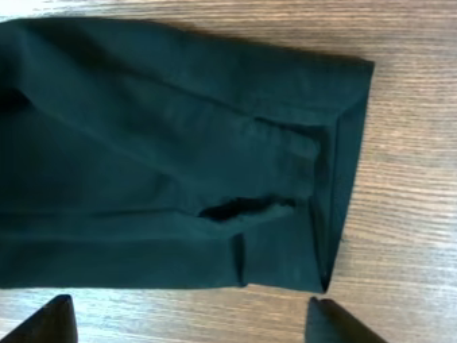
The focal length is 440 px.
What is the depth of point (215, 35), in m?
0.220
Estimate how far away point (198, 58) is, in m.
0.207
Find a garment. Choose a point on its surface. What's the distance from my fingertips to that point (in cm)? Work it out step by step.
Where the fingertips would meet: pixel (199, 317), depth ≈ 9.5 cm
Garment: pixel (113, 153), depth ≈ 23.5 cm
Ahead = object depth - fingertip depth = 23.5 - 9.5 = 14.0 cm
Right of the fingertips ≈ -4.6 cm
Down from the fingertips ≈ -3.7 cm
Total distance = √(ahead² + right² + down²) = √(14.0² + (-4.6)² + (-3.7)²) = 15.2 cm
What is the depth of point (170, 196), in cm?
23.6
